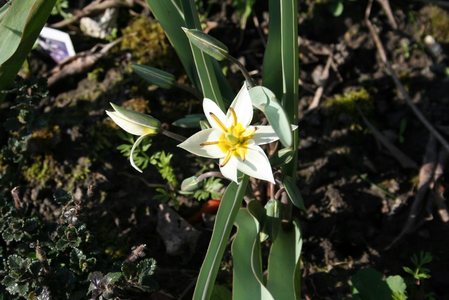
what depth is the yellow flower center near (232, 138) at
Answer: 0.275 m
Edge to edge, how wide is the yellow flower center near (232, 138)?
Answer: 0.021 m
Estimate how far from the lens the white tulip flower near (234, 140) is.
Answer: 0.275 m
